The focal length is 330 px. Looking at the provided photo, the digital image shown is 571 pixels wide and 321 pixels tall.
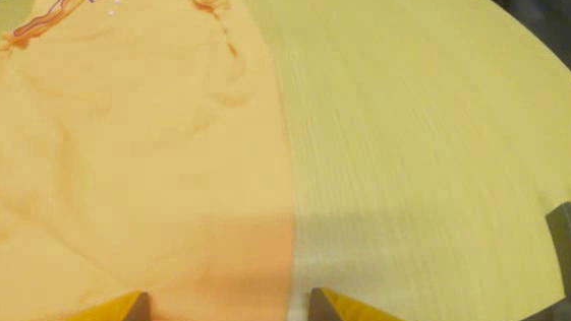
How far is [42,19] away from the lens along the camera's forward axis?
29.7 cm

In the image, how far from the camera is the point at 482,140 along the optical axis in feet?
0.739

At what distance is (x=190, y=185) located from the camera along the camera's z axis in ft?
0.622

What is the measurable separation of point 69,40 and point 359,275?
0.386 metres

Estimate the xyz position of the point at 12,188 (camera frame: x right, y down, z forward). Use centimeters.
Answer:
(-19.2, 2.4, 17.2)

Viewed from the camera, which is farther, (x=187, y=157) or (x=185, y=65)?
(x=185, y=65)

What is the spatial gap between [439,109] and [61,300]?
0.990 feet

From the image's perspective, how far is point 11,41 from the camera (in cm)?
27.3

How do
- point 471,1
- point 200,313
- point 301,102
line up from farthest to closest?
1. point 471,1
2. point 301,102
3. point 200,313

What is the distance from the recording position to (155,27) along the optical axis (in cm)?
29.8

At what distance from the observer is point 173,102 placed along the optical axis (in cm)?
23.1

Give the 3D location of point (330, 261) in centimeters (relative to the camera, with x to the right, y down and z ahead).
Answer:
(2.6, 6.1, 16.6)

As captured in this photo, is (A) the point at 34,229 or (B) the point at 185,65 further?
(B) the point at 185,65

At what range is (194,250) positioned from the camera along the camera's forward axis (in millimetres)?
165

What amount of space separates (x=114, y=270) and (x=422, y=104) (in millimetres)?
254

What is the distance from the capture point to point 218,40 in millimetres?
283

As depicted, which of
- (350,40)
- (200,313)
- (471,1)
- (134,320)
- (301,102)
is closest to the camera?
(134,320)

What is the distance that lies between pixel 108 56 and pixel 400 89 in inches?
10.62

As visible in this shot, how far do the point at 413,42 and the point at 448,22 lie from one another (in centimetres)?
9.6

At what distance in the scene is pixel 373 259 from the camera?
0.168 metres

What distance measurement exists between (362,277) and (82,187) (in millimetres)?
182

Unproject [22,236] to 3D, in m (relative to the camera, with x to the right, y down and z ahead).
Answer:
(-0.165, 0.057, 0.153)

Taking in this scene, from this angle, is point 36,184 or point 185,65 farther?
point 185,65
